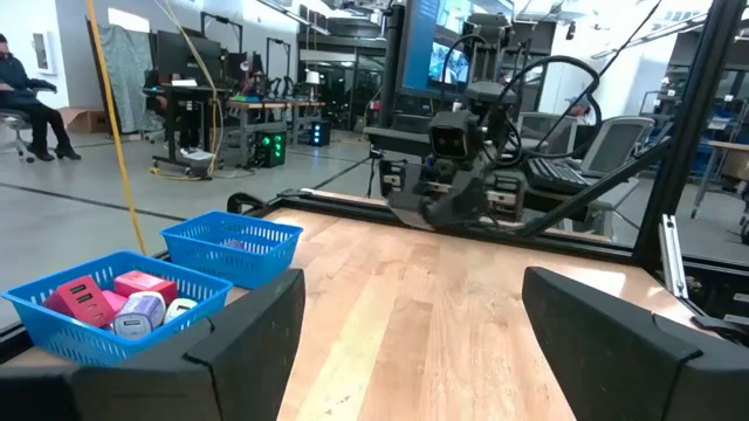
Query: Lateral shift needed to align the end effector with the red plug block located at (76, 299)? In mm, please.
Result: The left-right offset of the red plug block located at (76, 299) with respect to the end effector is 261 millimetres left.
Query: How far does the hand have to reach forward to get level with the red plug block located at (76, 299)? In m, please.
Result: To be level with the red plug block located at (76, 299), the gripper must still advance 0.171 metres.
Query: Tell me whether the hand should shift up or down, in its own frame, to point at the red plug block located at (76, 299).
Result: In gripper coordinates, the vertical direction toward the red plug block located at (76, 299) is down.
